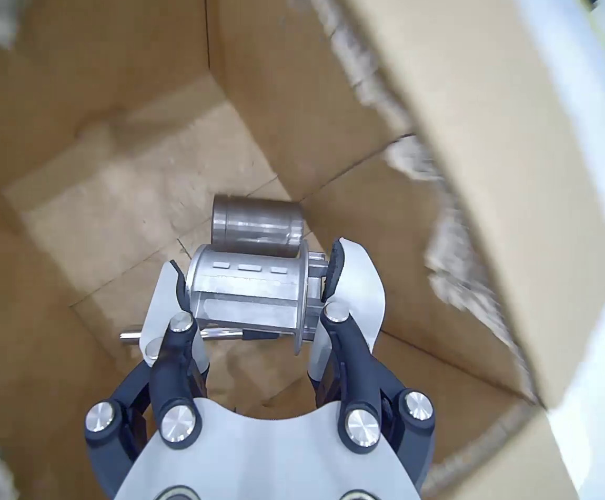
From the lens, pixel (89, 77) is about 14.5 cm away.
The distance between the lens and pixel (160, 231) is 21.0 cm.
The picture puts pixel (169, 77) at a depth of 19.2 cm.
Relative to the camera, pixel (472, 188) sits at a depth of 10.9 cm.
